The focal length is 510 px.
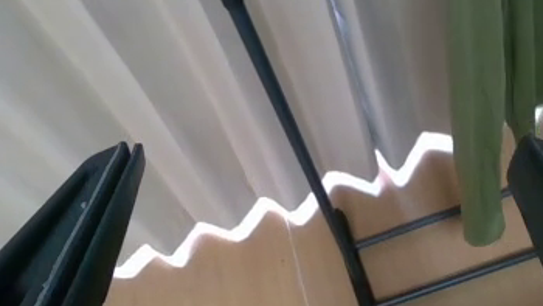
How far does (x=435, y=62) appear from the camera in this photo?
3.265ft

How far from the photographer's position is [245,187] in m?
1.146

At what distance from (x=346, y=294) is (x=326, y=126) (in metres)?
0.356

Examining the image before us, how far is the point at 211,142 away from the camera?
3.343 ft

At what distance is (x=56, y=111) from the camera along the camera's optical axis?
892 mm

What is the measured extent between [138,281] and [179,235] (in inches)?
6.29

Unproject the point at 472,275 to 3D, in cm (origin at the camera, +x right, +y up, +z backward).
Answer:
(39.8, -24.2, -96.8)

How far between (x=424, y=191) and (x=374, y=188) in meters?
0.114

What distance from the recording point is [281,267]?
1.131 metres

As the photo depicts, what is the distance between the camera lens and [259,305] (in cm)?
109.7

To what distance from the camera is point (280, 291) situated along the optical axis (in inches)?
43.16

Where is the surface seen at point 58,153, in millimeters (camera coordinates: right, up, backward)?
(-403, 0, -957)

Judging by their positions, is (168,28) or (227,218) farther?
(227,218)

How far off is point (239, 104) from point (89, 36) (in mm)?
278

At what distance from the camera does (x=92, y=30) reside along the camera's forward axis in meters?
0.790

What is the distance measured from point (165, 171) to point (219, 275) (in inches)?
11.60

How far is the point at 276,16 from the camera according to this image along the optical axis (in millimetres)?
833

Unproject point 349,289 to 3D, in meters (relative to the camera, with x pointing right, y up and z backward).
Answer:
(0.165, -0.287, -1.039)

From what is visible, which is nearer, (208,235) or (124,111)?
(124,111)

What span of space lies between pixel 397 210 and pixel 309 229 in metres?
0.208

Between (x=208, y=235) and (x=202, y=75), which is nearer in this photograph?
(x=202, y=75)
